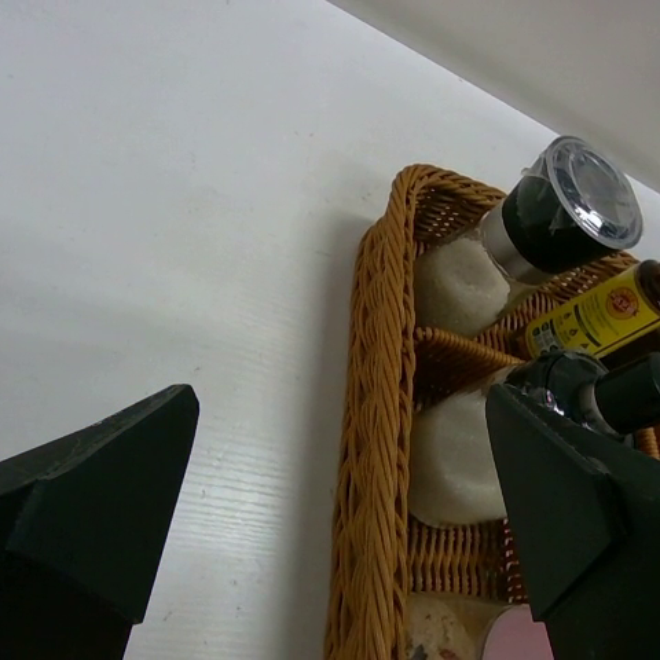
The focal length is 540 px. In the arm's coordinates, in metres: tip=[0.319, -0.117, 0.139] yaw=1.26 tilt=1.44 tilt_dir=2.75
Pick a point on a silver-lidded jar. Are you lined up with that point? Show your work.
Silver-lidded jar: pixel (572, 212)
Where the gripper would land if it went straight down: (210, 498)
Gap right in the image ~ 0.107 m
Gap up in the image ~ 0.106 m
Image right, in the arm's axes = (cos(yaw), sin(yaw)) = (cos(1.26), sin(1.26)) = (0.306, 0.952)
Image up, in the arm's axes = (-sin(yaw), cos(yaw)) = (-0.952, 0.306)
Move = gap right * image right + gap up * image up = 0.107 * (0.306, 0.952) + 0.106 * (-0.952, 0.306) = (-0.068, 0.134) m
New position = tip + move = (0.319, -0.117) + (-0.068, 0.134) = (0.251, 0.017) m
Distance to move = sqrt((-0.068)**2 + 0.134**2) = 0.150 m
Lined up (within 0.02 m)? 0.150 >= 0.02, so no
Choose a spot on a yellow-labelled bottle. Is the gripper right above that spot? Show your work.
Yellow-labelled bottle: pixel (645, 296)
Where the gripper would land if it went straight down: (210, 498)
Gap right in the image ~ 0.194 m
Gap up in the image ~ 0.106 m
Image right, in the arm's axes = (cos(yaw), sin(yaw)) = (cos(1.26), sin(1.26)) = (0.306, 0.952)
Image up, in the arm's axes = (-sin(yaw), cos(yaw)) = (-0.952, 0.306)
Move = gap right * image right + gap up * image up = 0.194 * (0.306, 0.952) + 0.106 * (-0.952, 0.306) = (-0.042, 0.217) m
New position = tip + move = (0.319, -0.117) + (-0.042, 0.217) = (0.277, 0.100) m
Distance to move = sqrt((-0.042)**2 + 0.217**2) = 0.221 m
Lined up (within 0.02 m)? 0.221 >= 0.02, so no
